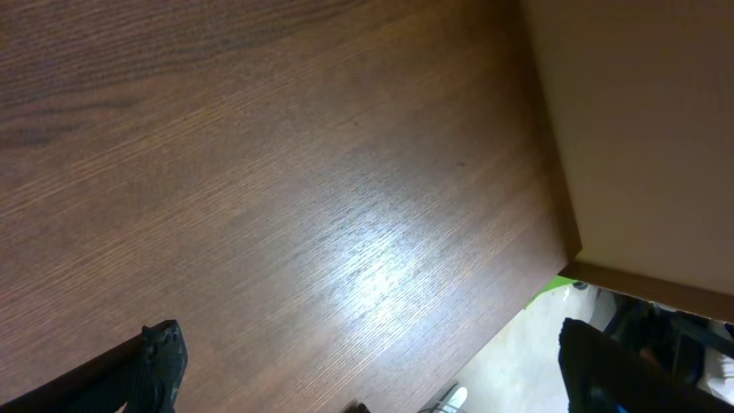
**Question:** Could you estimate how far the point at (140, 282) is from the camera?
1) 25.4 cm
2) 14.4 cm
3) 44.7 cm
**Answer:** 1

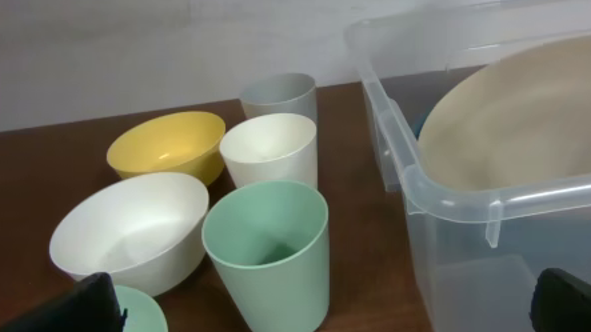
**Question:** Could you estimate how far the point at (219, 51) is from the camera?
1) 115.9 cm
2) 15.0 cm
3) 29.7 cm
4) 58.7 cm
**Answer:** 4

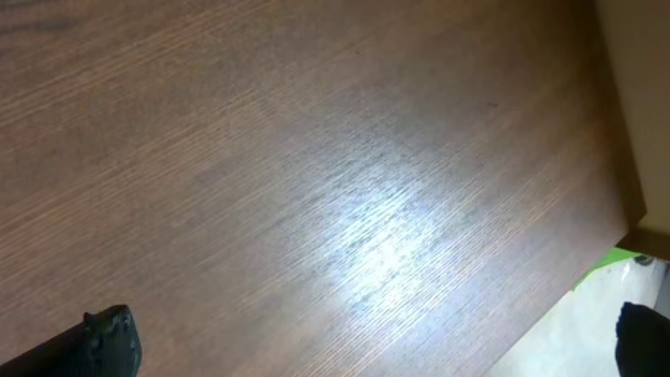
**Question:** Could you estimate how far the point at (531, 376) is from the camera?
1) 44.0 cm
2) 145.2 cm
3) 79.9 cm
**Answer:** 2

